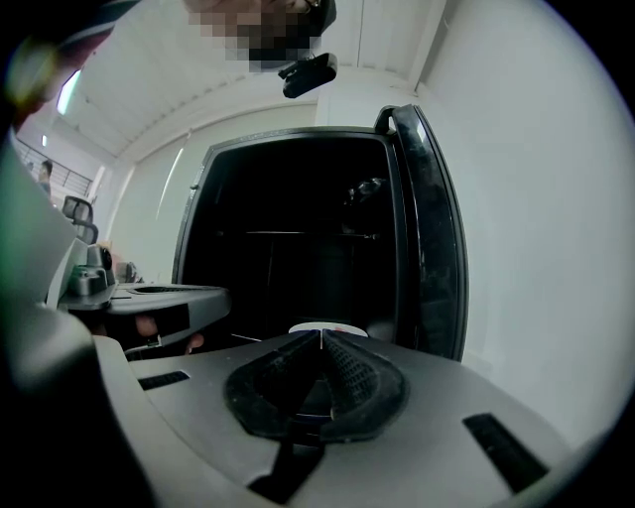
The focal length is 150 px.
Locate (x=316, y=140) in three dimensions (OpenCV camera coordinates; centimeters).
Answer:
(-0.7, -20.1, 22.9)

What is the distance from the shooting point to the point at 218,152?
248 millimetres

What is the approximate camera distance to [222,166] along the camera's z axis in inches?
10.84

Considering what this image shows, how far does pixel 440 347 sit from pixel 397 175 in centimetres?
22.9

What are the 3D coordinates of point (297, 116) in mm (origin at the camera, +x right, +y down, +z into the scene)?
(-221, -1338, 1152)

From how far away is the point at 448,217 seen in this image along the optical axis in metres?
0.125

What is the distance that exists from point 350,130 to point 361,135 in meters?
0.024

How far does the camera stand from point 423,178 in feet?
0.496

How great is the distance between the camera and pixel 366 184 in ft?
0.819

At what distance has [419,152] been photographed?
0.153m

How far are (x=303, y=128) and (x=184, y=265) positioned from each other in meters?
0.347

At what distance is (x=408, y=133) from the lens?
0.537 feet

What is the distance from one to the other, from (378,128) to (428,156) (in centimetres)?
12.8

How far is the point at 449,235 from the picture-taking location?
124 mm

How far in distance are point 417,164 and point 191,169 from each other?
2022 millimetres

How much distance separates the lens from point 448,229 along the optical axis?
0.411 feet

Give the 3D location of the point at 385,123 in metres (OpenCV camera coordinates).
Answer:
(0.114, -0.226, 0.199)
